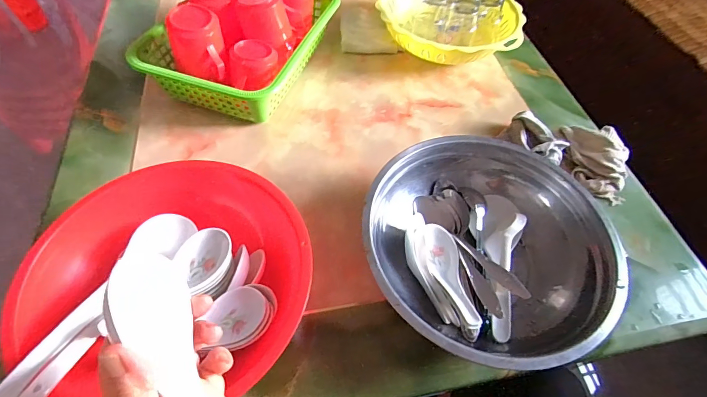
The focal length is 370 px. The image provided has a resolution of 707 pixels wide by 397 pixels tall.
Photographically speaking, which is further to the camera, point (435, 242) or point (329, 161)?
point (329, 161)

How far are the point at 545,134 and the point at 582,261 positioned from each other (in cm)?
21.2

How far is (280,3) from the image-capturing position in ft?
1.71

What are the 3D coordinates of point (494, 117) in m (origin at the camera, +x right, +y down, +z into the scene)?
(0.219, -0.125, 0.577)

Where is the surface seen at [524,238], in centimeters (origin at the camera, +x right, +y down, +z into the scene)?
(20.7, 4.8, 45.1)

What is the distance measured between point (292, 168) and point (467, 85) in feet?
1.09

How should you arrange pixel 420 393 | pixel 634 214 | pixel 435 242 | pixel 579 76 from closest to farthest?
pixel 420 393, pixel 435 242, pixel 634 214, pixel 579 76

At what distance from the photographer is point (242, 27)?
0.54 m

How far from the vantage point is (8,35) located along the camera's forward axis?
1.78 metres

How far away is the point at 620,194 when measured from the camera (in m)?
0.49

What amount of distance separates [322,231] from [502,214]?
0.22 meters

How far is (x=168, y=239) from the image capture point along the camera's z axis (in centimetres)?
39.1

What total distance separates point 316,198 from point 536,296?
0.919 ft

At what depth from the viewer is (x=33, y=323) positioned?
31.0cm

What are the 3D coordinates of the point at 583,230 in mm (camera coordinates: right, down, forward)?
(247, 34, 399)

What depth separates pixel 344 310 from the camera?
15.78 inches

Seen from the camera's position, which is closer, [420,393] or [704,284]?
[420,393]

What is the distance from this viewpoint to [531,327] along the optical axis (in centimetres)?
38.5

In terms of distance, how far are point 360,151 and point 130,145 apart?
0.32 metres

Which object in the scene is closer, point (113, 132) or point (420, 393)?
point (420, 393)

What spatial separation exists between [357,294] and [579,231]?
0.817 ft

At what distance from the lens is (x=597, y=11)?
1.06 meters

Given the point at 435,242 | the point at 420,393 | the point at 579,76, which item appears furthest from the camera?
the point at 579,76
